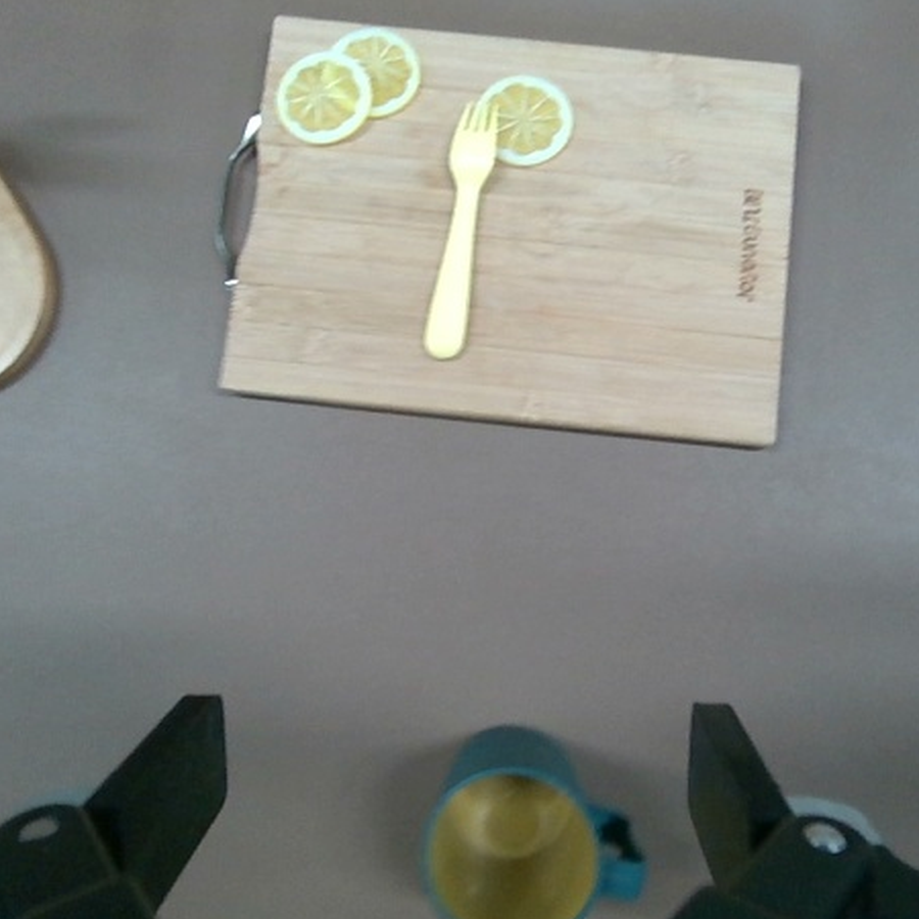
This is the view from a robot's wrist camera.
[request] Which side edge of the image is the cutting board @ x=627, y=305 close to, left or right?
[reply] Right
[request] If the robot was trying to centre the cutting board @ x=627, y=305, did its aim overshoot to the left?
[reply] Yes
